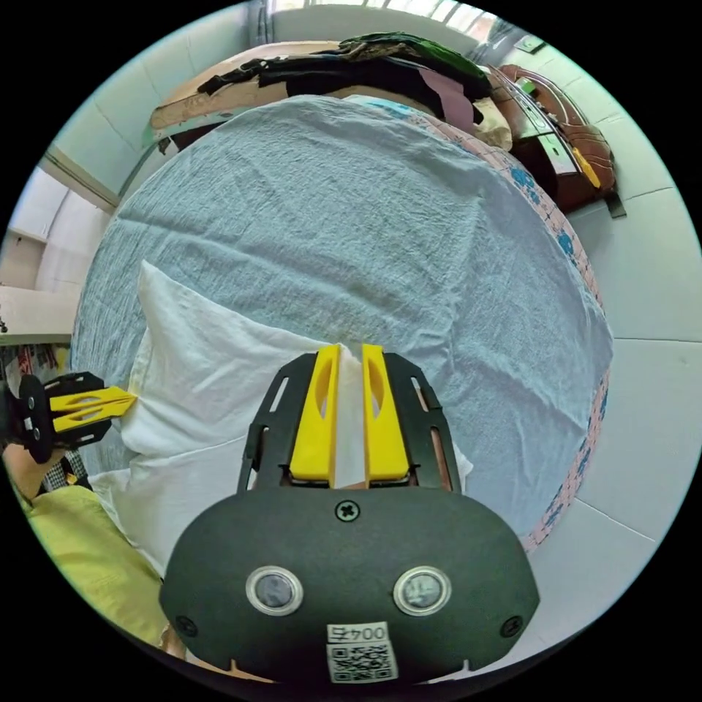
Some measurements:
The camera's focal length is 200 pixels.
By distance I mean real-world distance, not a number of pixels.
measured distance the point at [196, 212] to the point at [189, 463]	264 mm.
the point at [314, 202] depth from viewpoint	160 mm.
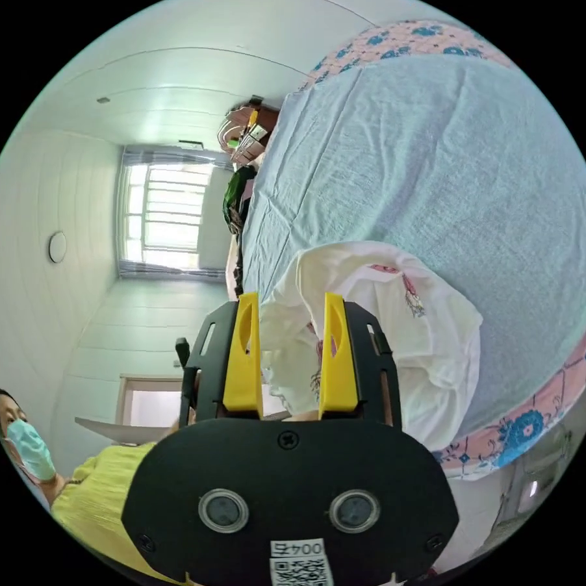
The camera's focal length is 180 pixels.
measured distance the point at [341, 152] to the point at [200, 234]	3774 mm.
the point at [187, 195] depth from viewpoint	2904 mm.
